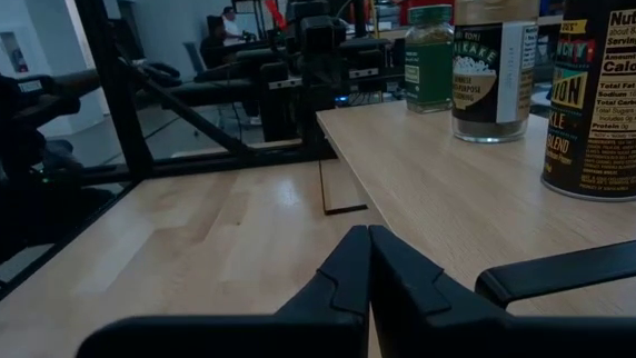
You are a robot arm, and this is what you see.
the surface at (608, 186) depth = 182 mm
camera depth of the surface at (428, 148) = 279 mm
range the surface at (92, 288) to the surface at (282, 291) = 223 mm
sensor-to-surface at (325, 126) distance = 383 mm
